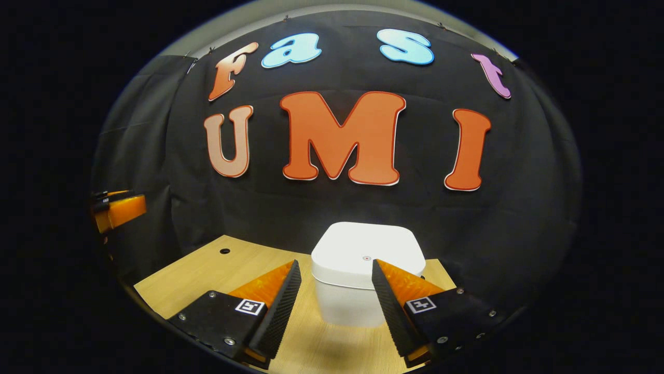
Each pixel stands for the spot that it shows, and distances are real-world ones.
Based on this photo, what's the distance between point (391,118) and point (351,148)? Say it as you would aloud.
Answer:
One hundred fifty-three millimetres
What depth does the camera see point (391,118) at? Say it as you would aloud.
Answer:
Three hundred ninety-three millimetres
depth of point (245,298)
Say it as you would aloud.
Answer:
Seventy-three millimetres
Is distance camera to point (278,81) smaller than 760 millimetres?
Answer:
Yes
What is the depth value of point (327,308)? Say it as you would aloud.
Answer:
Two hundred fifty-eight millimetres
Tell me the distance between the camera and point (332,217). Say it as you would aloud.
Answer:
Five hundred thirty-six millimetres
